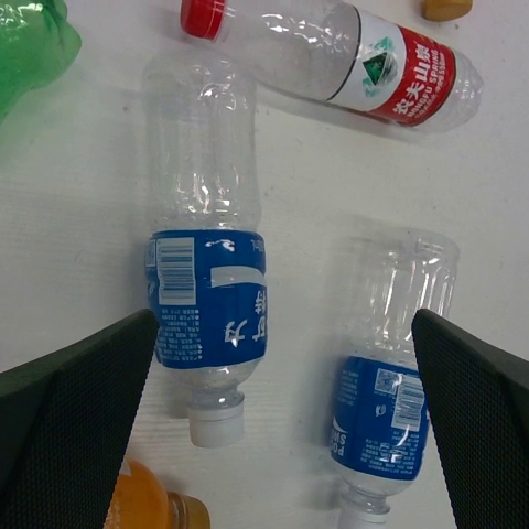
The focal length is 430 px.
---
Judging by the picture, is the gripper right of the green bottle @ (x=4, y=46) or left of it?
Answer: right
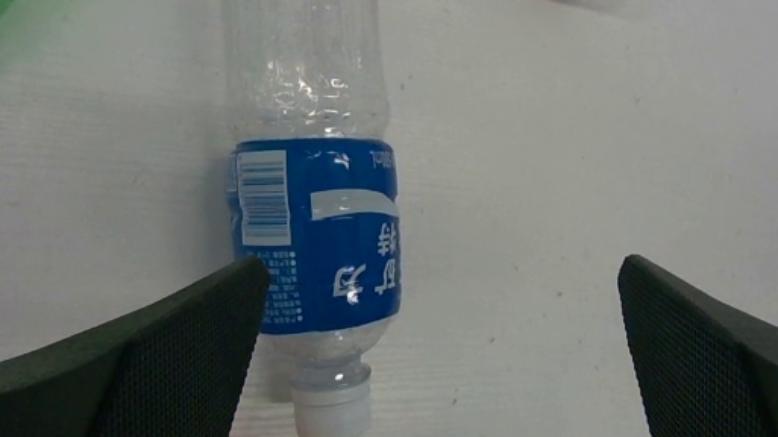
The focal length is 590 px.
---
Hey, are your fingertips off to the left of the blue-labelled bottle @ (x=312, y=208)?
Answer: no
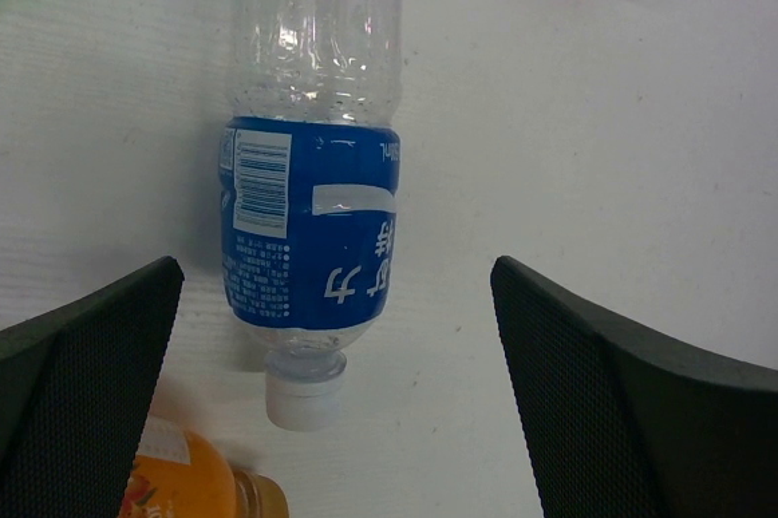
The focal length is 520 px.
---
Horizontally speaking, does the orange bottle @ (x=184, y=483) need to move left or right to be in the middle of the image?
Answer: right
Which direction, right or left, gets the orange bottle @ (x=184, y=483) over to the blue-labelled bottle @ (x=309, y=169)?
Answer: right
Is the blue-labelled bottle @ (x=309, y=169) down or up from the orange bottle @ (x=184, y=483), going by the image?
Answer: up
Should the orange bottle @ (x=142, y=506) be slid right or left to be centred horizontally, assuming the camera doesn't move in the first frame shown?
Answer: right
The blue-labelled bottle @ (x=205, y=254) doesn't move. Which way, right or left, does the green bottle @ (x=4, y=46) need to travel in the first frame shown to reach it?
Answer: right
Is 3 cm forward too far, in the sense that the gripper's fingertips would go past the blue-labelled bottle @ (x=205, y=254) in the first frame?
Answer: no
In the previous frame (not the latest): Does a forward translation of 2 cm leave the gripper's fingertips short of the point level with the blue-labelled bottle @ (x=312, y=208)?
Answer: yes
